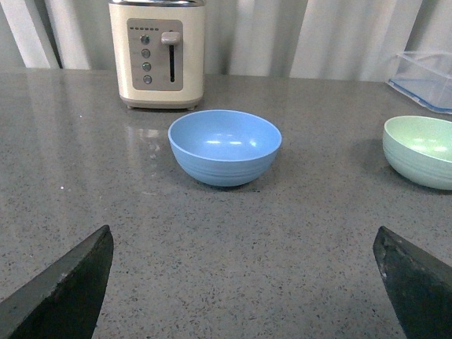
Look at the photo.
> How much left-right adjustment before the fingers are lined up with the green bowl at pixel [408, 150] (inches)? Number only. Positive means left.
-8.7
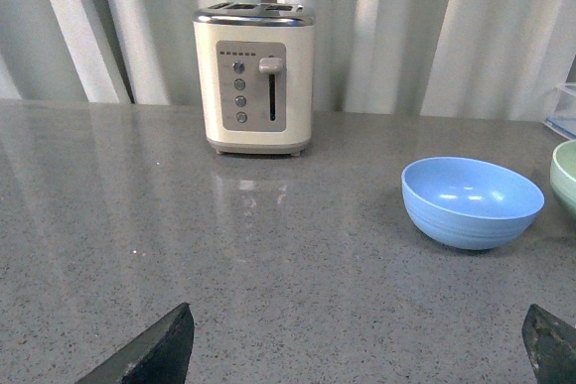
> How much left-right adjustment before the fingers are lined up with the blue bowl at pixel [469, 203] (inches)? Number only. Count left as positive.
-6.3
